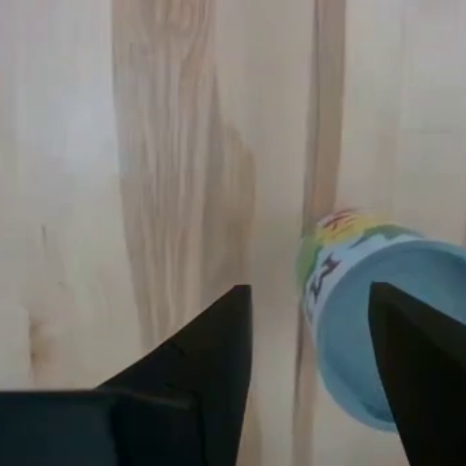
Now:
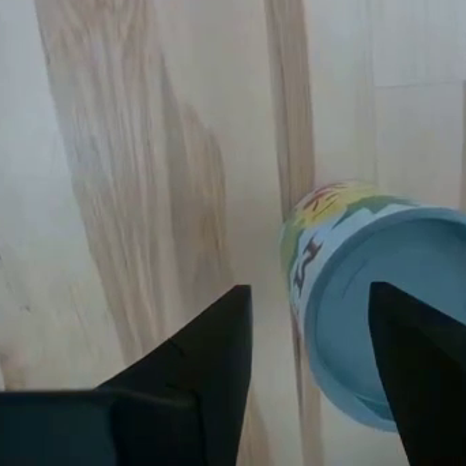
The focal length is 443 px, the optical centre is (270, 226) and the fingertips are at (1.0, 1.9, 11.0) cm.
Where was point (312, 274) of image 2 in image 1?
[329, 285]
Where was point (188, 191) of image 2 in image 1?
[221, 200]
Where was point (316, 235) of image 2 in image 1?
[335, 252]
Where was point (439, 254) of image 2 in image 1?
[440, 284]
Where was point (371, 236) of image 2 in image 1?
[384, 259]
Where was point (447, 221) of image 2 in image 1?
[451, 255]
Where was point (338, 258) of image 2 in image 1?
[353, 274]
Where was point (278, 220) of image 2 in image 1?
[298, 234]
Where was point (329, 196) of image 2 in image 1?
[347, 220]
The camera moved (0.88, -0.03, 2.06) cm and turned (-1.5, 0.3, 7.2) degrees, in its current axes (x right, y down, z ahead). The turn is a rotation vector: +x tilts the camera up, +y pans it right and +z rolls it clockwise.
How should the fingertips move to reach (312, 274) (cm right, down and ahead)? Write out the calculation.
In image 1: (329, 285)
Lens distortion: small
With the camera's turn undone = (329, 285) rotated by (1.5, -0.3, -7.2) degrees = (333, 266)
Parallax in x = 333 − 312 = 21 px
Pixels from centre = 333 − 270 = 63 px
Depth = (focal length × move right − pixels from centre × move ahead) ÷ parallax = (443 × 0.88 − 63 × 2.06) ÷ 21 = (389.84 − 129.78) ÷ 21 = 260.06 ÷ 21 = 12.4 cm
Right of the camera = (x − centre x) × depth ÷ focal length = (312 − 270) × 12.4 ÷ 443 = 1.2 cm
Down from the camera = (y − centre y) × depth ÷ focal length = (274 − 226) × 12.4 ÷ 443 = 1.3 cm
Offset = (right, down, depth) − fingertips = (1.2, 1.3, 12.4) − (1.0, 1.9, 11.0) = (0.2, -0.6, 1.4) cm
Would the fingertips close on that exact spot? no
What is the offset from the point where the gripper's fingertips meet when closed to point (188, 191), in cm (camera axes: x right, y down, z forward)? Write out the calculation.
In image 1: (221, 200)
Lens distortion: small
With the camera's turn undone = (221, 200) rotated by (1.5, -0.3, -7.2) degrees = (215, 195)
Parallax in x = 215 − 188 = 27 px
Pixels from centre = 215 − 270 = -55 px
Depth = (focal length × move right − pixels from centre × move ahead) ÷ parallax = (443 × 0.88 − (-55) × 2.06) ÷ 27 = (389.84 − (-113.3)) ÷ 27 = 503.14 ÷ 27 = 18.6 cm
Right of the camera = (x − centre x) × depth ÷ focal length = (188 − 270) × 18.6 ÷ 443 = -3.4 cm
Down from the camera = (y − centre y) × depth ÷ focal length = (191 − 226) × 18.6 ÷ 443 = -1.5 cm
Offset = (right, down, depth) − fingertips = (-3.4, -1.5, 18.6) − (1.0, 1.9, 11.0) = (-4.4, -3.4, 7.6) cm
Would the fingertips close on that exact spot? no
